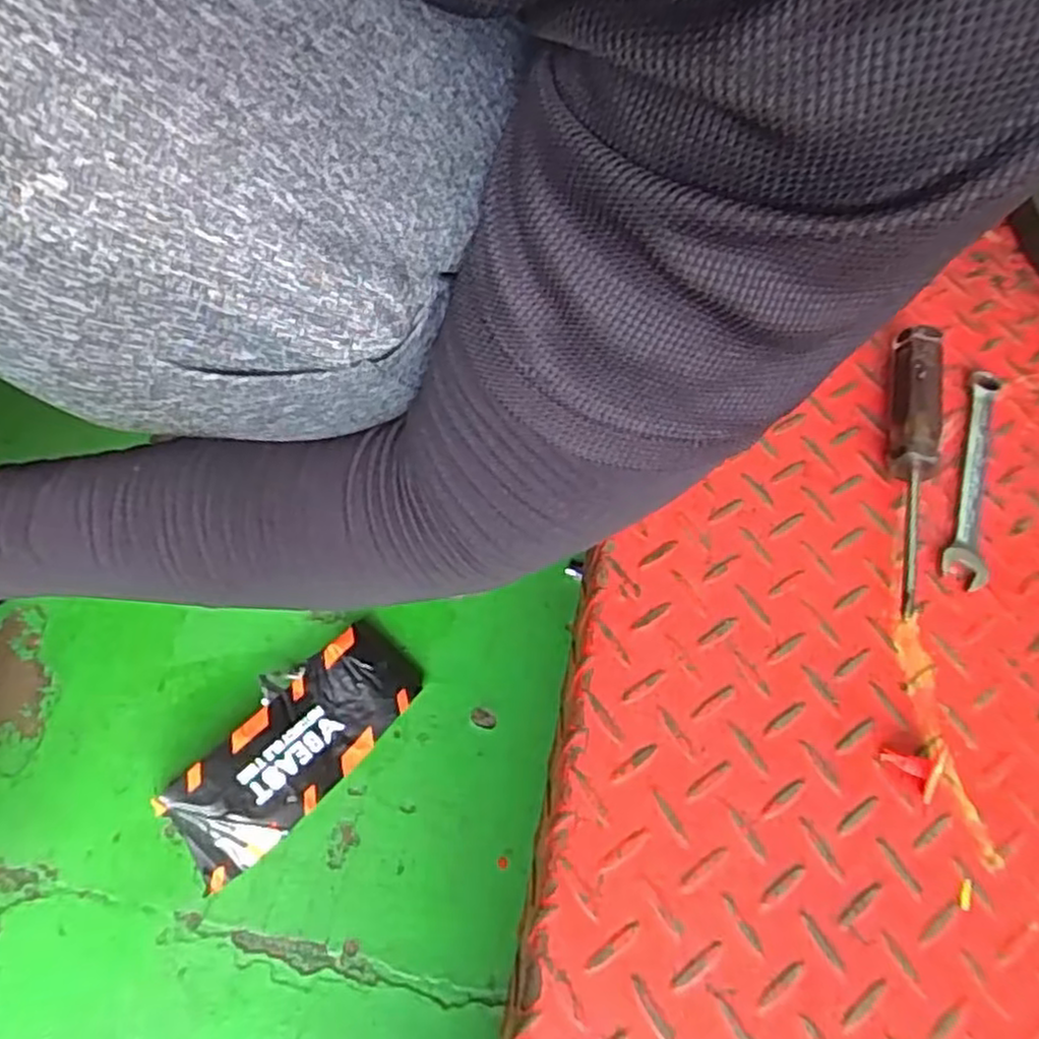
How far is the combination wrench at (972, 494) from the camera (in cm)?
42.9
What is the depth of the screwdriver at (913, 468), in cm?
40.9
